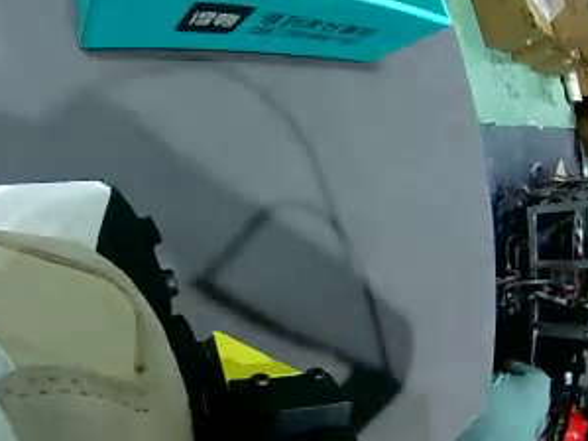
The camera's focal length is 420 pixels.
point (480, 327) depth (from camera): 661 millimeters
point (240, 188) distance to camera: 404 millimeters
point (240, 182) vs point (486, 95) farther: Point (486, 95)
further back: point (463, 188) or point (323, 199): Point (463, 188)
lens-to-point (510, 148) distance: 2339 millimeters
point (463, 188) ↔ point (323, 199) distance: 293 millimeters
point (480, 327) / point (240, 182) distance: 514 millimeters
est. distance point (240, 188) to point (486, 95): 2282 millimeters
